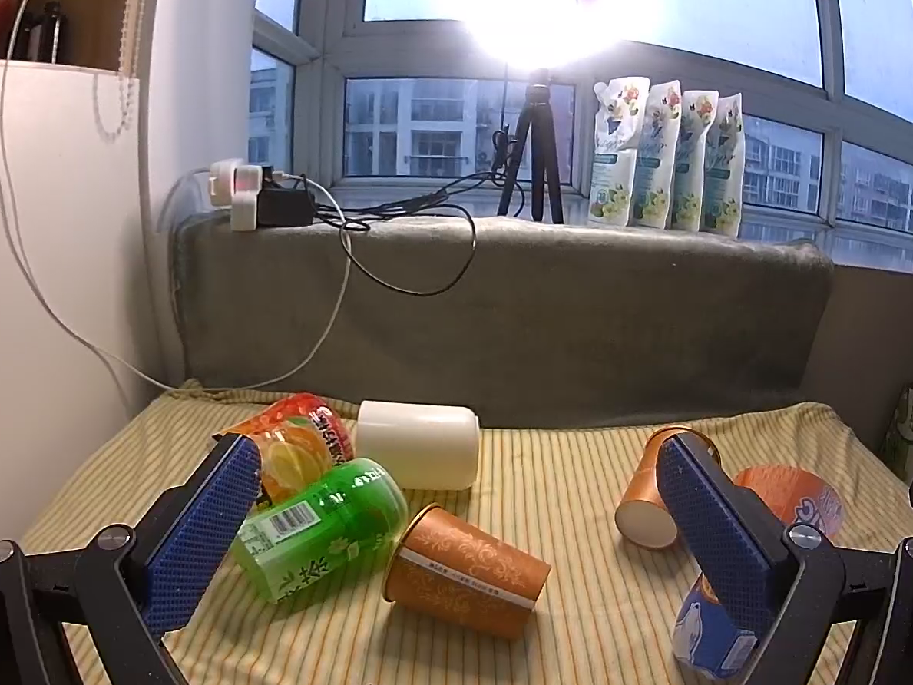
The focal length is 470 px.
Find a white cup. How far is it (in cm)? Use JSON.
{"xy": [418, 441], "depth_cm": 35.0}
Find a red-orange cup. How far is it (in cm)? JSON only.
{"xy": [306, 441], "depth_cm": 31.8}
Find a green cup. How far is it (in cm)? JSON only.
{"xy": [322, 526], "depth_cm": 25.9}
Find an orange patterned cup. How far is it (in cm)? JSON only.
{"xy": [468, 572], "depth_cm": 22.7}
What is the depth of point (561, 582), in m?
0.276
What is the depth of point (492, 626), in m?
0.216
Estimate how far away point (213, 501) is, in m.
0.079
